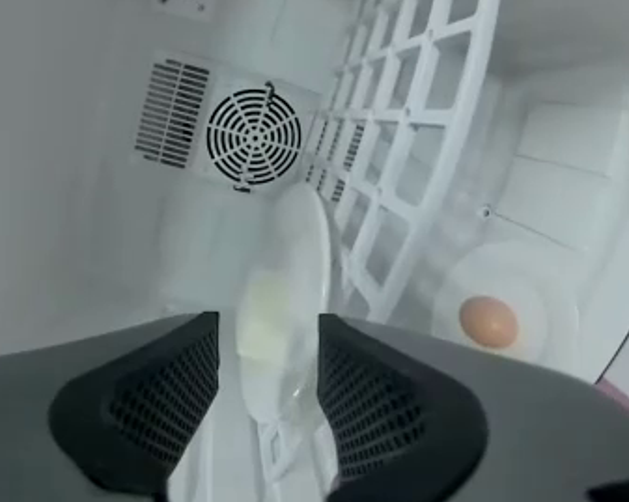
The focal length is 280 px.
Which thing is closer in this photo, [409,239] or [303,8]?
[409,239]

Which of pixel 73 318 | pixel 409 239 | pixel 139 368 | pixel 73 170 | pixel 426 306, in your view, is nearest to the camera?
pixel 139 368

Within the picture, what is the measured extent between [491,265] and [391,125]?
224mm

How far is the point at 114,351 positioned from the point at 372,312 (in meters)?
0.10

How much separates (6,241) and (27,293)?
5.0 cm

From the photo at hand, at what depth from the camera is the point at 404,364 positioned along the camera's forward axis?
8.0cm

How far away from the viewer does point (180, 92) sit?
18.0 cm

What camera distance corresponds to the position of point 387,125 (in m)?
0.12

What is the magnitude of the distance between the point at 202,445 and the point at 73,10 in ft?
0.93

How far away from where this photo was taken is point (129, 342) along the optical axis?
0.252ft

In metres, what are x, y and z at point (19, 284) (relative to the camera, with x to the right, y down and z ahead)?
(-0.186, 0.034, 0.128)

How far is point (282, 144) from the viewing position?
0.701 ft

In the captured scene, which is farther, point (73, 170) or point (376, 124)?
point (73, 170)

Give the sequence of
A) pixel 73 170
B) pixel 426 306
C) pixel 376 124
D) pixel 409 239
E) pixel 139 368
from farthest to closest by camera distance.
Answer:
pixel 426 306, pixel 73 170, pixel 376 124, pixel 409 239, pixel 139 368

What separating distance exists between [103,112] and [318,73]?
0.587ft

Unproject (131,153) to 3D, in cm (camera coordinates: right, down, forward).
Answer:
(-14.9, -7.5, 19.1)

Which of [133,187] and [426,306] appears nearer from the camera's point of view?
[133,187]

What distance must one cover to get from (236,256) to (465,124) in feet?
0.72

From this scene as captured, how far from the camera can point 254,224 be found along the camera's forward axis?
0.812 feet

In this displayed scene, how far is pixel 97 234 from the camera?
0.21 meters

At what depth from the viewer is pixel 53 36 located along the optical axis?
0.08m

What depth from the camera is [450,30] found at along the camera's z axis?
83mm

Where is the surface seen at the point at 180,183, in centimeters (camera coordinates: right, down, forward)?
(-11.2, -5.4, 21.4)
